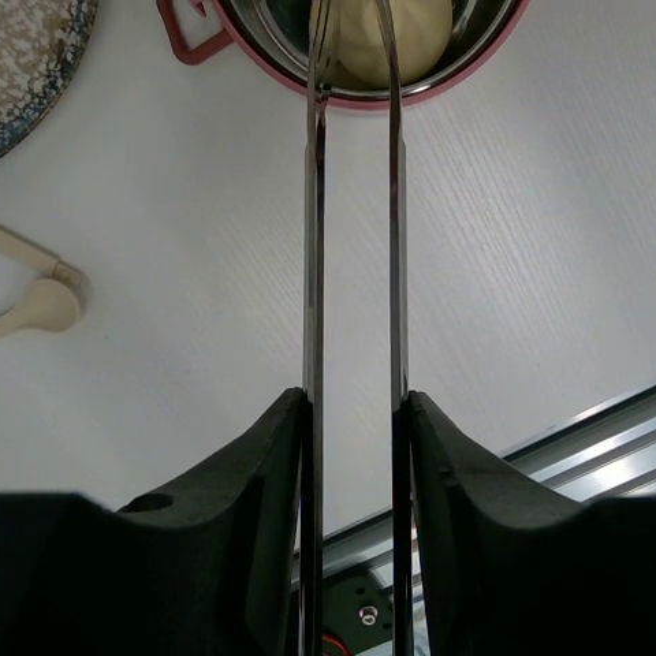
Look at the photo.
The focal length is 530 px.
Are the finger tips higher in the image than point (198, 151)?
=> No.
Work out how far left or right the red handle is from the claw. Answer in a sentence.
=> With respect to the gripper tips, the lateral displacement of the red handle is 9.1 cm to the left.
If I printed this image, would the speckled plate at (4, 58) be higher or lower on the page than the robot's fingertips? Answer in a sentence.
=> In the image, the speckled plate at (4, 58) appears higher than the robot's fingertips.
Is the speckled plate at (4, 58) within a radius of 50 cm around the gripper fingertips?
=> Yes
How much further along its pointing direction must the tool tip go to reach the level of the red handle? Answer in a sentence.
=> The forward offset of the red handle from the gripper's fingertips along the gripper's axis is 20.6 cm.
